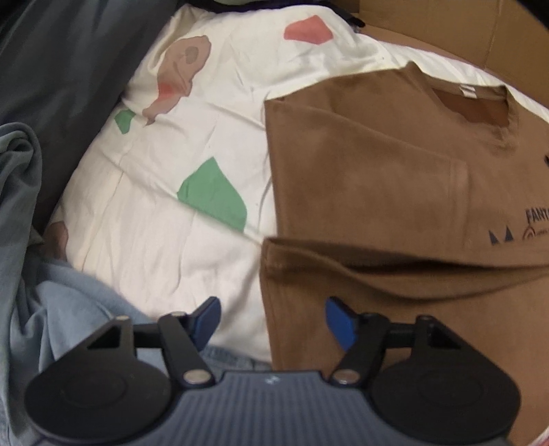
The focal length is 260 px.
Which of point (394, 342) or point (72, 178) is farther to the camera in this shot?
point (72, 178)

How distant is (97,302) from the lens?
0.551 ft

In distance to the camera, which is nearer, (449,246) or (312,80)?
(449,246)

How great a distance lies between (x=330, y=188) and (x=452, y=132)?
16.6cm

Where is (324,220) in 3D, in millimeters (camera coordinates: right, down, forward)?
(38, -17, 180)

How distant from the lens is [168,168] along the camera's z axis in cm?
22.1

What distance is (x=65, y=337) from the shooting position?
140mm

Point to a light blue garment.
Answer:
(51, 308)

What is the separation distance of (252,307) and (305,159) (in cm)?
12.2

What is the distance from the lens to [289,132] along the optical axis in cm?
20.8

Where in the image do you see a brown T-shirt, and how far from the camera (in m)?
[394, 178], 0.188 m

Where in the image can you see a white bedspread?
[164,247]

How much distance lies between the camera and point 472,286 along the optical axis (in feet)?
0.495

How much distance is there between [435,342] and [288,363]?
0.093 meters

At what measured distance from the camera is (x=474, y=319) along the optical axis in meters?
0.143

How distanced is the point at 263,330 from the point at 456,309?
0.471ft

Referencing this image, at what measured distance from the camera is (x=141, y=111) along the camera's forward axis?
0.266 meters

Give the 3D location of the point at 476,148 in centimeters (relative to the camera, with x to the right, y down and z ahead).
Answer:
(21.7, -10.1, 19.1)

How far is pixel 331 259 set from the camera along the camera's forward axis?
0.508 feet

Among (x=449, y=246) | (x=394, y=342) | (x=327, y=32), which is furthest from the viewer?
(x=327, y=32)
